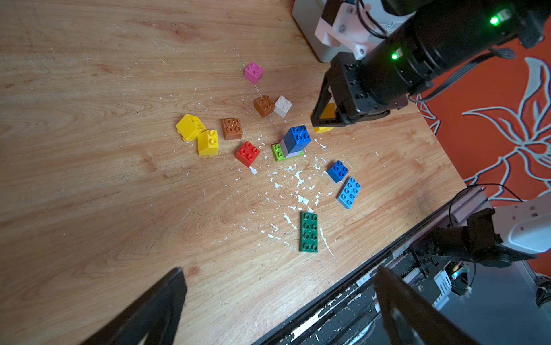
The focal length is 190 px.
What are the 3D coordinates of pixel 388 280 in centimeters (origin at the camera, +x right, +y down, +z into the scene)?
(4.7, 4.5, 8.3)

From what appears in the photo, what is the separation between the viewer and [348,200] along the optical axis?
1.302 ft

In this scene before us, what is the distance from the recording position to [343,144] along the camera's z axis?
464 millimetres

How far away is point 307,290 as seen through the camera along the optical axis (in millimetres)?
321

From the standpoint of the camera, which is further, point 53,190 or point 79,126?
point 79,126

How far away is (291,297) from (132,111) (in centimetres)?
38.8

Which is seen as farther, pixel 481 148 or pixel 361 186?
pixel 481 148

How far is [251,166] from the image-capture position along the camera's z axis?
1.189 ft

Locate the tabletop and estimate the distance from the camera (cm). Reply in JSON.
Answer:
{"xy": [89, 120], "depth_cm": 29.6}

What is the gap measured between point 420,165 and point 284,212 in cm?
43.6

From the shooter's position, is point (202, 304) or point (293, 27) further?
point (293, 27)

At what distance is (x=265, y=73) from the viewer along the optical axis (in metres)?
0.457

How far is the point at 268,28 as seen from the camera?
51.8 centimetres

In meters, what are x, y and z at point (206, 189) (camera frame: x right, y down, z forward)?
(-0.119, 0.035, 0.321)

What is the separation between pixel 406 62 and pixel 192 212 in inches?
12.75

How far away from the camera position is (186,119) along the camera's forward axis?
1.062 ft

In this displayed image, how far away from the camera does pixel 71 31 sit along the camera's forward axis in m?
0.334

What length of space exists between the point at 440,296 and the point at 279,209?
1.273 ft
